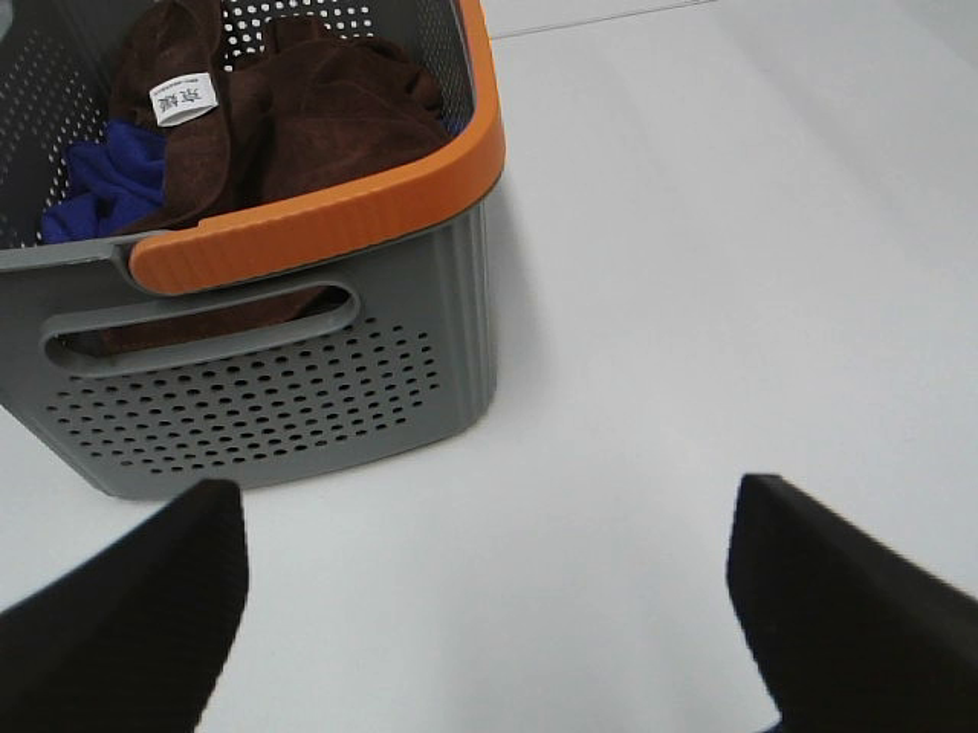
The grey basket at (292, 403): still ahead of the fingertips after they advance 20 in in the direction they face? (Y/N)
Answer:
N
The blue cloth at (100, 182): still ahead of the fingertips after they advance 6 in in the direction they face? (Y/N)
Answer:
Y
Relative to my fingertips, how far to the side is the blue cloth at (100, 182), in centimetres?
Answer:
left by 22.6 cm
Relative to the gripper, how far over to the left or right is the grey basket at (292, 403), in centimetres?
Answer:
left by 8.7 cm
